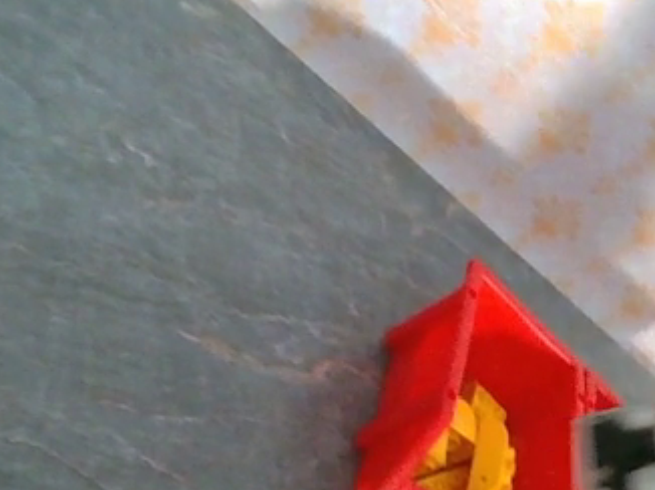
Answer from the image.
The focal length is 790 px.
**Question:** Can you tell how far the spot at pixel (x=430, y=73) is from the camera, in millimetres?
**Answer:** That's 687 mm.

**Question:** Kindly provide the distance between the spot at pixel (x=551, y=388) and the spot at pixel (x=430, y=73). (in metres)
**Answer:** 0.292 m or so.

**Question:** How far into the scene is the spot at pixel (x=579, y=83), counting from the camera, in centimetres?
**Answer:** Somewhere near 67.3 cm.

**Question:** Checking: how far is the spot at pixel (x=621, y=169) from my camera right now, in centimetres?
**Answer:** Depth: 71.7 cm.

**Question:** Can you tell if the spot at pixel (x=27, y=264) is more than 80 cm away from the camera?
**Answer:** No

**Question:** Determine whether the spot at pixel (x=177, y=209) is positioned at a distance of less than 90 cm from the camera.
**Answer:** Yes

